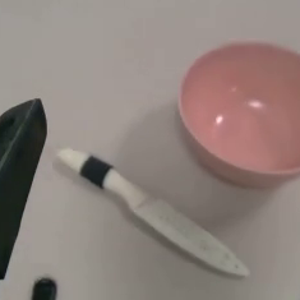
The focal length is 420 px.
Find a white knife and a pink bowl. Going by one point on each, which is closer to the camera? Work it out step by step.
White knife: at (155, 218), depth ≈ 37.1 cm
Pink bowl: at (262, 109), depth ≈ 44.4 cm
Compare the depths: 37.1 < 44.4
Closer: white knife
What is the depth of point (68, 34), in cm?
53.0
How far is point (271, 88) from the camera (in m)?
0.443
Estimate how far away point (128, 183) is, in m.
0.387
